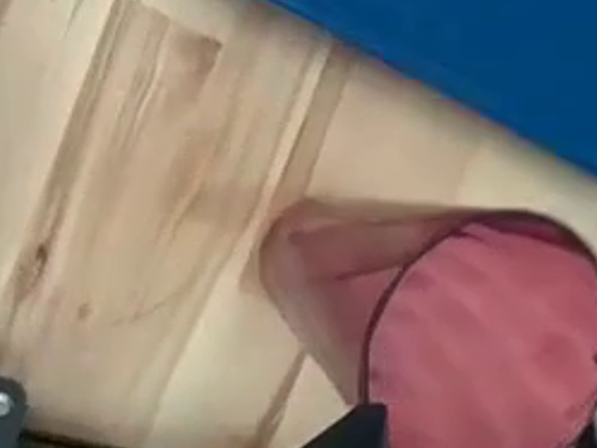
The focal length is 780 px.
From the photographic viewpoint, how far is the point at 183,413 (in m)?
0.367

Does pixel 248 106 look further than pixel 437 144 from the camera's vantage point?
No

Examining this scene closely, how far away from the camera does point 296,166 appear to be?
0.366 meters

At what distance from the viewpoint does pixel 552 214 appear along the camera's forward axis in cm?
41.4

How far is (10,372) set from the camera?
13.46 inches

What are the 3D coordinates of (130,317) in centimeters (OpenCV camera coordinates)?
(-7.1, 4.1, 35.3)

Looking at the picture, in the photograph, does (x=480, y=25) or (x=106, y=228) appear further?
(x=480, y=25)

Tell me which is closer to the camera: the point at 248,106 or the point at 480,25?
the point at 248,106

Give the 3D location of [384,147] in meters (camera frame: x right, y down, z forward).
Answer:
(0.042, -0.036, 0.377)

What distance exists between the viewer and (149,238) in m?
0.351

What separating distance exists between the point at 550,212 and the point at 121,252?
222 mm

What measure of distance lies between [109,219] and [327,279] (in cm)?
12.0

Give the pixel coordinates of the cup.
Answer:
[478, 360]

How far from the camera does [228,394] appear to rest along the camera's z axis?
37.3cm

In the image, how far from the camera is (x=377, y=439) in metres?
0.092

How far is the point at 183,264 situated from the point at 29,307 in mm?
63

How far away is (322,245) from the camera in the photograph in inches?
11.42

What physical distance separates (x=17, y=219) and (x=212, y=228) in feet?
0.249
